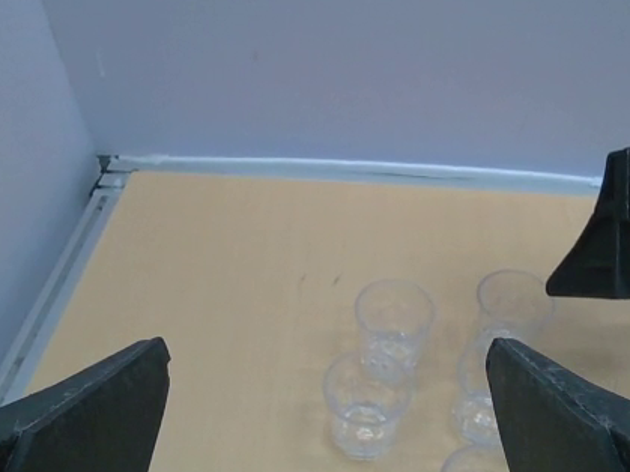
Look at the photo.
Prompt: Does the camera see point [271, 417] at a greater distance than point [78, 245]? Return a boolean.
Response: False

Prompt: In this picture, how far from the camera is point [253, 427]? Tell me briefly.
Response: The distance from the camera to point [253, 427] is 0.459 meters.

Prompt: closer one? point [72, 149] / point [348, 397]
Tell me briefly.
Response: Point [72, 149] and point [348, 397] differ in depth, and the closer of them is point [348, 397].

Prompt: Camera distance of point [376, 460]? Tell me briefly.
Response: From the viewpoint of this photo, point [376, 460] is 0.436 meters away.

Prompt: Give the 3D distance separating point [253, 427] and point [72, 149]. Tell me briefly.
Response: The distance from point [253, 427] to point [72, 149] is 0.401 meters.

Prompt: distance from camera to point [596, 251]? Tell me briefly.
Response: Point [596, 251] is at a depth of 0.406 meters.

